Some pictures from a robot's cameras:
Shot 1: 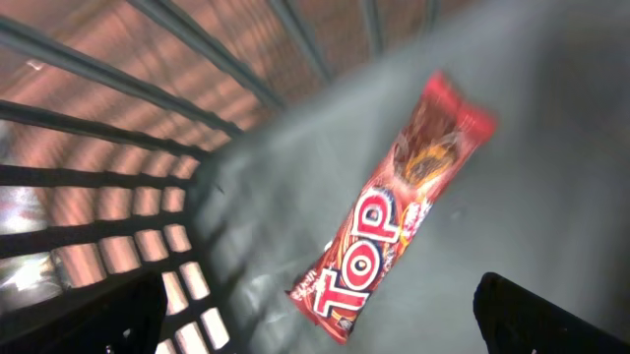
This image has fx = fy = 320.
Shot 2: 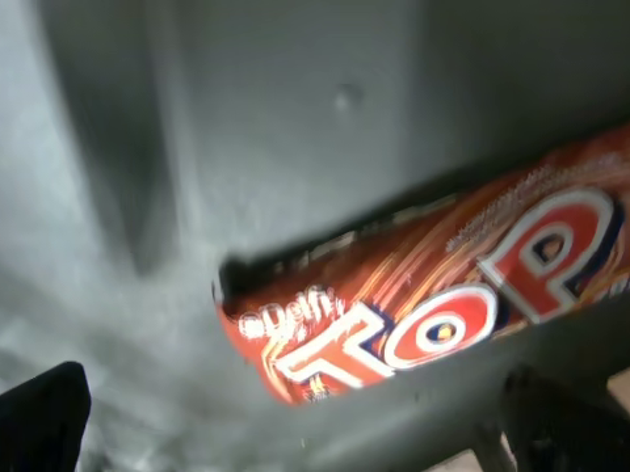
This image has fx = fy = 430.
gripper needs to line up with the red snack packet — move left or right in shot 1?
right
